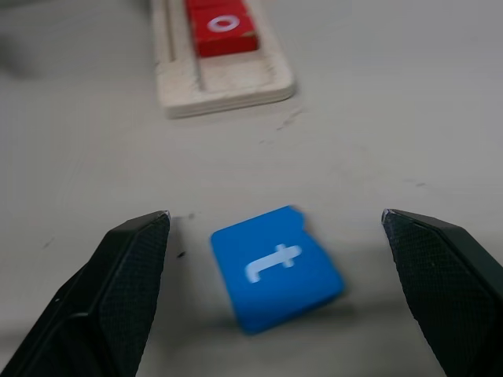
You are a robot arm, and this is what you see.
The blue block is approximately 2.9 cm in width.
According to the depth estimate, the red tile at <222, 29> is 14.7 cm from the camera.
